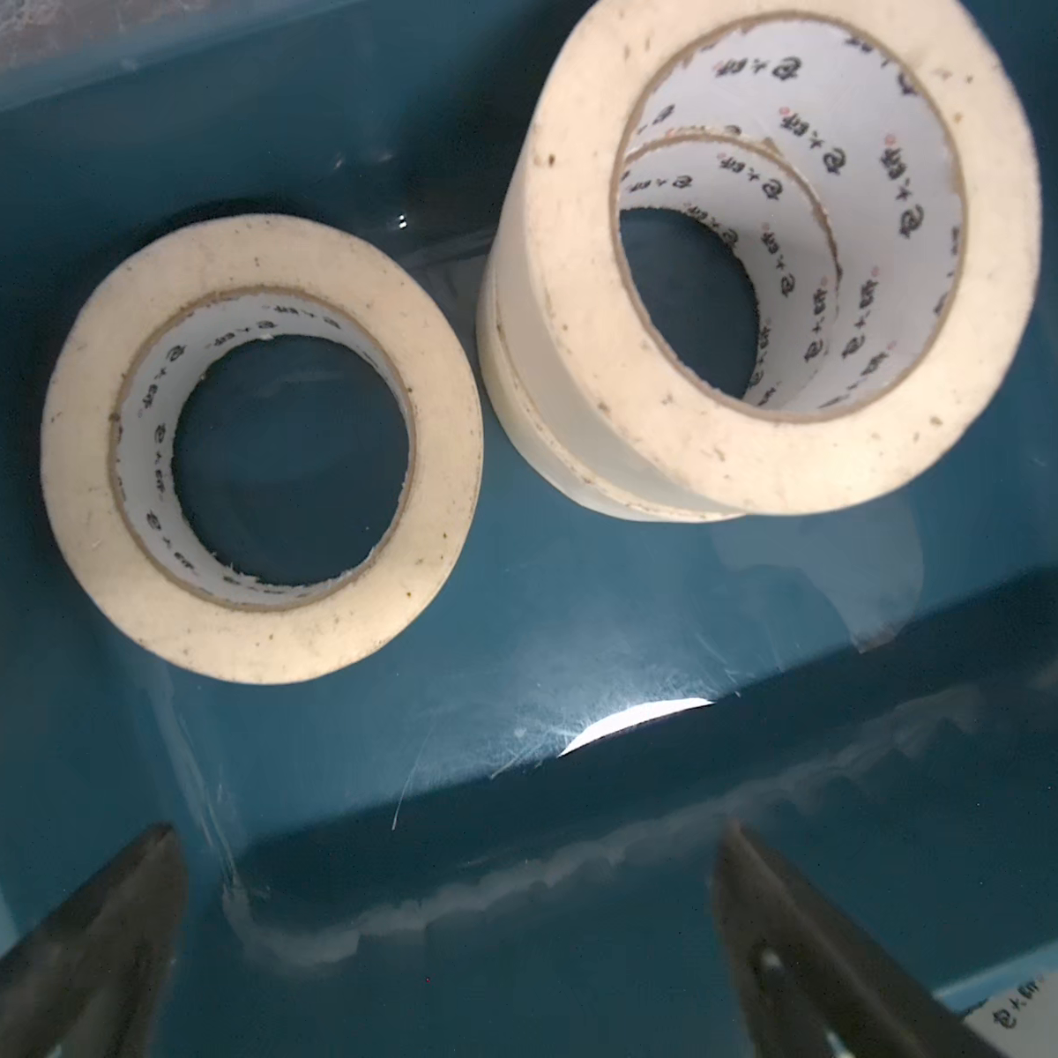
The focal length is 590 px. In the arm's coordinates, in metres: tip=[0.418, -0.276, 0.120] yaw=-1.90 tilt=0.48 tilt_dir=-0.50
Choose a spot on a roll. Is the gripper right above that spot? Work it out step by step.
Roll: pixel (237, 280)
Going straight down, the gripper lands at: (417, 684)
Error right in the picture ≈ -0.048 m
Error up in the picture ≈ 0.110 m
Picture right, in the arm's axes = (cos(yaw), sin(yaw)) = (cos(-1.90), sin(-1.90)) = (-0.323, -0.946)
Picture up, in the arm's axes = (-sin(yaw), cos(yaw)) = (0.946, -0.323)
Move = error right * picture right + error up * picture up = -0.048 * (-0.323, -0.946) + 0.110 * (0.946, -0.323) = (0.120, 0.010) m
Goal = tip + move = (0.418, -0.276) + (0.120, 0.010) = (0.538, -0.266) m
Length of the move = sqrt(0.120^2 + 0.010^2) = 0.120 m
Lined up (within 0.02 m)? 0.120 >= 0.02, so no
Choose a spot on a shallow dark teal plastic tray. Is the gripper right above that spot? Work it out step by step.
Shallow dark teal plastic tray: pixel (978, 659)
Going straight down, the gripper lands at: (417, 684)
Error right in the picture ≈ 0.196 m
Error up in the picture ≈ 0.004 m
Picture right, in the arm's axes = (cos(yaw), sin(yaw)) = (cos(-1.90), sin(-1.90)) = (-0.323, -0.946)
Picture up, in the arm's axes = (-sin(yaw), cos(yaw)) = (0.946, -0.323)
Move = error right * picture right + error up * picture up = 0.196 * (-0.323, -0.946) + 0.004 * (0.946, -0.323) = (-0.060, -0.187) m
Goal = tip + move = (0.418, -0.276) + (-0.060, -0.187) = (0.358, -0.463) m
Length of the move = sqrt((-0.060)^2 + (-0.187)^2) = 0.196 m
Lined up (within 0.02 m)? 0.196 >= 0.02, so no
